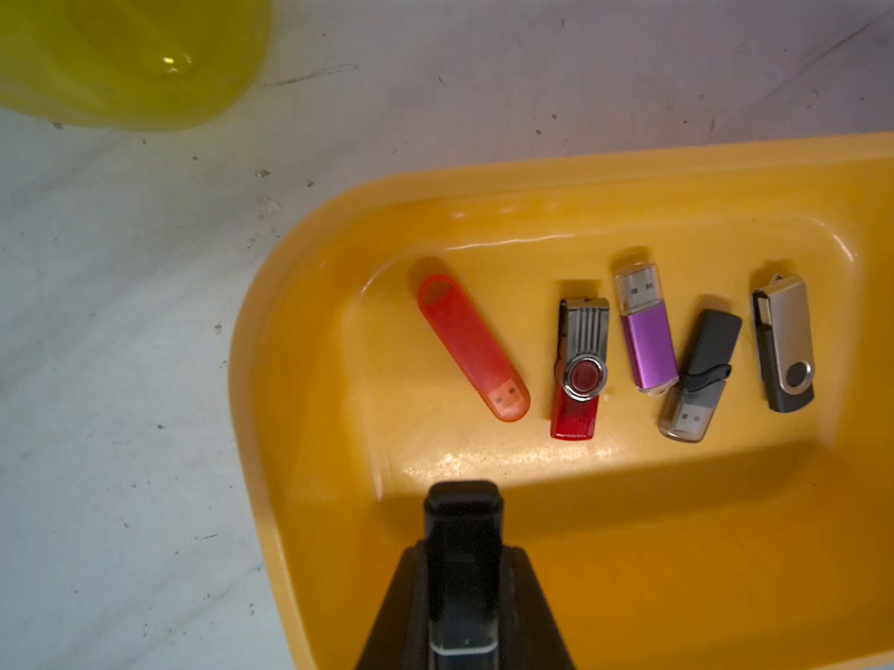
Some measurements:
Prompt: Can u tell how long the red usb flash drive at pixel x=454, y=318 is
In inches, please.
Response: 2.5 inches, roughly.

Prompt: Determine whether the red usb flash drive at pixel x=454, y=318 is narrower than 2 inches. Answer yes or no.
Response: Yes

